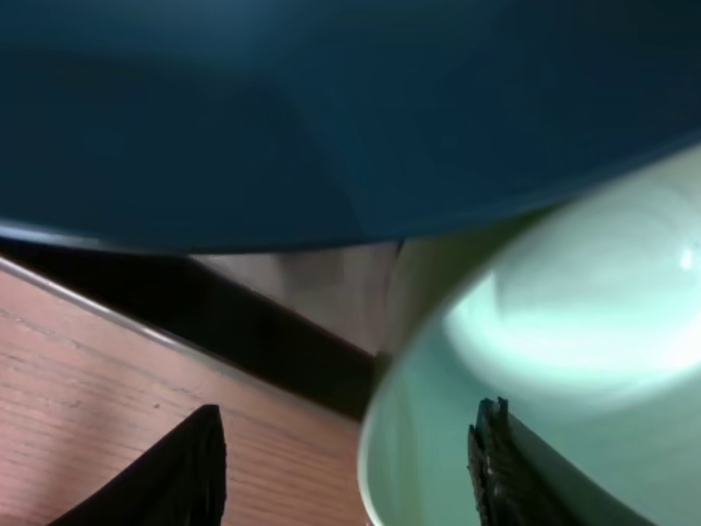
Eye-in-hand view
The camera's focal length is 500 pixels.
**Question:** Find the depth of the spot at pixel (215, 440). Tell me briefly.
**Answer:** The spot at pixel (215, 440) sits about 3.5 inches away.

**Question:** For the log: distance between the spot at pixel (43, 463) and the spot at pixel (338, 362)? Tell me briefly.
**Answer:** It comes to 4.0 inches.

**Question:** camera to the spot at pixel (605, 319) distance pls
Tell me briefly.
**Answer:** Somewhere near 5.0 inches.

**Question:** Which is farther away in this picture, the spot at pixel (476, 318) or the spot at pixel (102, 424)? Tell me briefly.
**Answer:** The spot at pixel (102, 424).

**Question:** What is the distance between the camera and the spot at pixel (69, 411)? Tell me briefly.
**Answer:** Somewhere near 5.6 inches.

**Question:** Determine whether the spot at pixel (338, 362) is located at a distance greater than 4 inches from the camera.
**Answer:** yes

